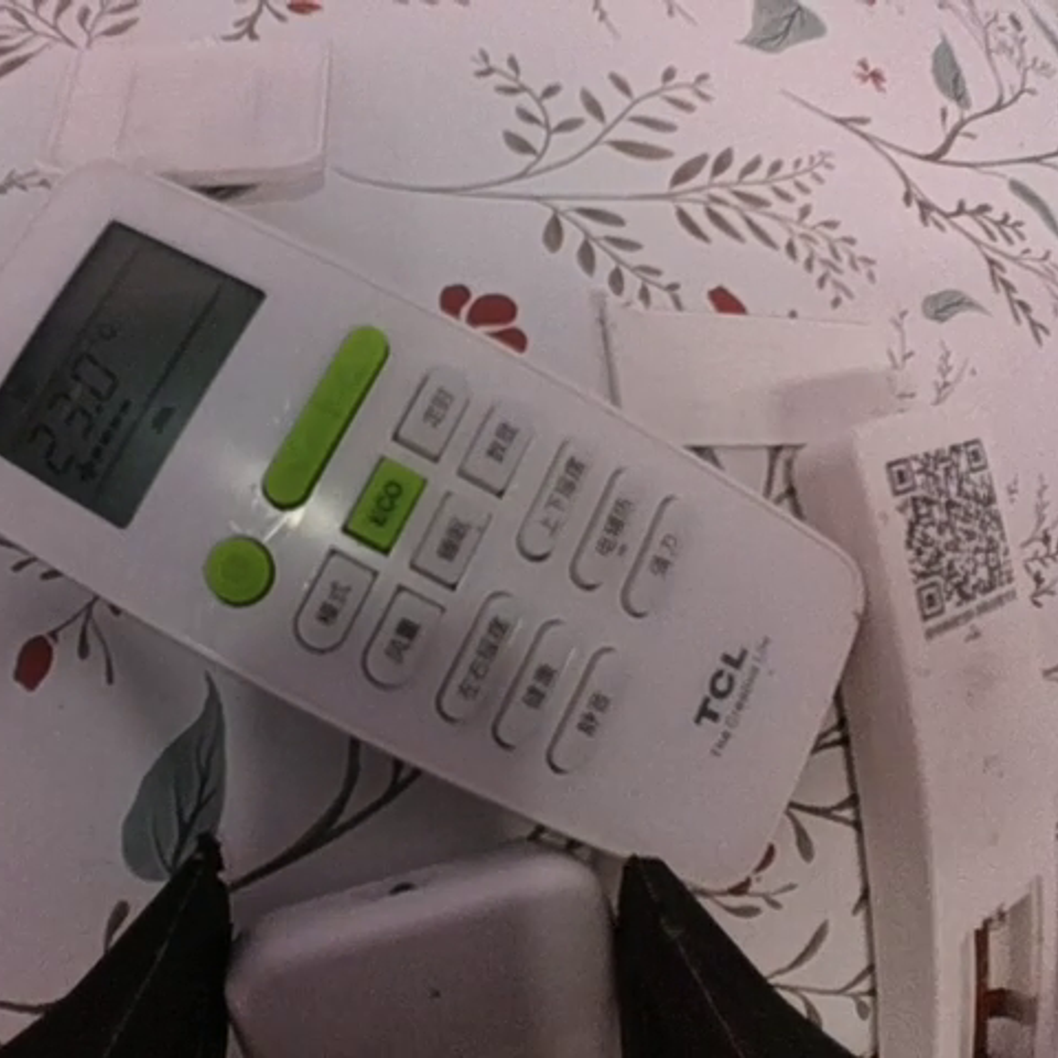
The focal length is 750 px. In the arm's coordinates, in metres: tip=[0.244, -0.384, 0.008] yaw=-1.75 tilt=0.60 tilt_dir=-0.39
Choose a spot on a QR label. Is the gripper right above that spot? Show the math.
QR label: pixel (944, 490)
Where the gripper would land: (424, 899)
Gap right in the image ≈ 0.081 m
Gap up in the image ≈ 0.057 m
Image right, in the arm's axes = (cos(yaw), sin(yaw)) = (cos(-1.75), sin(-1.75)) = (-0.178, -0.984)
Image up, in the arm's axes = (-sin(yaw), cos(yaw)) = (0.984, -0.178)
Move = gap right × image right + gap up × image up = 0.081 × (-0.178, -0.984) + 0.057 × (0.984, -0.178) = (0.042, -0.090) m
New position = tip + move = (0.244, -0.384) + (0.042, -0.090) = (0.286, -0.474) m
Distance to move = √(0.042² + (-0.090)²) = 0.099 m
Lined up (within 0.02 m)? 0.099 ≥ 0.02, so no
